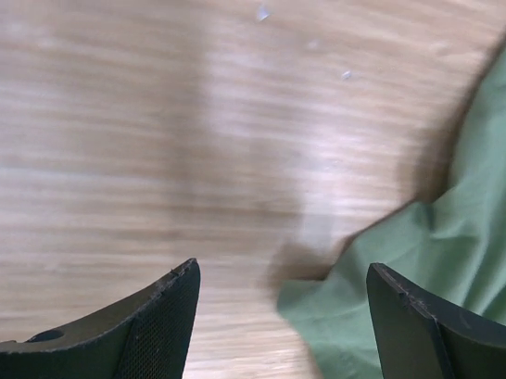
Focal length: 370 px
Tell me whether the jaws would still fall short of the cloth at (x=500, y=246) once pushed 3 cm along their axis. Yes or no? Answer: Yes
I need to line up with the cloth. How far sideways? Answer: Right: 12.6 cm
